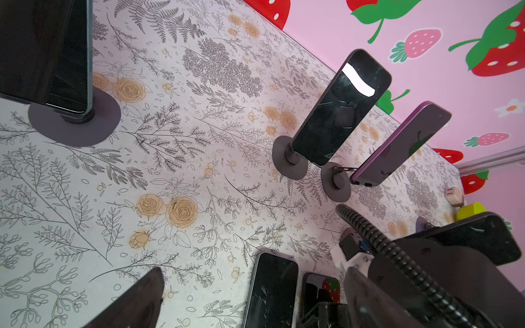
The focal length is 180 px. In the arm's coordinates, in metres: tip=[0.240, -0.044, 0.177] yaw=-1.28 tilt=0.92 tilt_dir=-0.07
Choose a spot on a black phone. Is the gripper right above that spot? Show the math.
Black phone: pixel (276, 271)
Going straight down, the gripper lands at: (198, 261)
Offset right in the picture: about 0.110 m
Offset up in the picture: about -0.015 m
Picture right, in the arm's axes = (cos(yaw), sin(yaw)) = (cos(-1.28), sin(-1.28)) = (0.287, -0.958)
Picture up, in the arm's axes = (-sin(yaw), cos(yaw)) = (0.958, 0.287)
Move = offset right * picture right + offset up * picture up = 0.110 * (0.287, -0.958) + (-0.015) * (0.958, 0.287) = (0.017, -0.110) m
Goal = tip + move = (0.240, -0.044) + (0.017, -0.110) = (0.257, -0.154) m
Distance to move = sqrt(0.017^2 + (-0.110)^2) = 0.111 m
Lined up (within 0.02 m)? 0.111 >= 0.02, so no
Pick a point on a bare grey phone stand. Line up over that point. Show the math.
Bare grey phone stand: pixel (290, 163)
Going straight down, the gripper lands at: (198, 261)
Offset right in the picture: about 0.154 m
Offset up in the picture: about 0.154 m
Picture right, in the arm's axes = (cos(yaw), sin(yaw)) = (cos(-1.28), sin(-1.28)) = (0.287, -0.958)
Picture up, in the arm's axes = (-sin(yaw), cos(yaw)) = (0.958, 0.287)
Move = offset right * picture right + offset up * picture up = 0.154 * (0.287, -0.958) + 0.154 * (0.958, 0.287) = (0.192, -0.103) m
Goal = tip + move = (0.240, -0.044) + (0.192, -0.103) = (0.432, -0.147) m
Distance to move = sqrt(0.192^2 + (-0.103)^2) = 0.218 m
Lined up before the move (within 0.02 m)? 0.218 >= 0.02, so no
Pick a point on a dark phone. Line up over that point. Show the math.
Dark phone: pixel (321, 287)
Going straight down, the gripper lands at: (198, 261)
Offset right in the picture: about 0.196 m
Offset up in the picture: about -0.041 m
Picture right, in the arm's axes = (cos(yaw), sin(yaw)) = (cos(-1.28), sin(-1.28)) = (0.287, -0.958)
Picture up, in the arm's axes = (-sin(yaw), cos(yaw)) = (0.958, 0.287)
Move = offset right * picture right + offset up * picture up = 0.196 * (0.287, -0.958) + (-0.041) * (0.958, 0.287) = (0.017, -0.200) m
Goal = tip + move = (0.240, -0.044) + (0.017, -0.200) = (0.257, -0.244) m
Distance to move = sqrt(0.017^2 + (-0.200)^2) = 0.201 m
Lined up before the move (within 0.02 m)? 0.201 >= 0.02, so no
